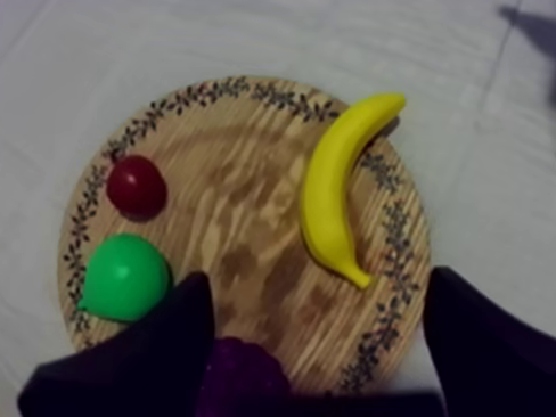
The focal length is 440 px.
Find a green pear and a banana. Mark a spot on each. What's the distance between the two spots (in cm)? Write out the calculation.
Green pear: at (123, 278), depth: about 30.9 cm
Banana: at (336, 194), depth: about 32.4 cm
Gap across the image: about 17.3 cm
Depth gap = 32.4 - 30.9 = 1.5 cm
Total distance = sqrt(gap across the image^2 + depth gap^2) = sqrt(17.3^2 + 1.5^2) = 17.4 cm
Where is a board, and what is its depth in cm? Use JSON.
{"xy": [238, 182], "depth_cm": 37.4}
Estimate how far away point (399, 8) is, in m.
0.430
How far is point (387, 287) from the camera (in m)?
0.326
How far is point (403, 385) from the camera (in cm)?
30.1
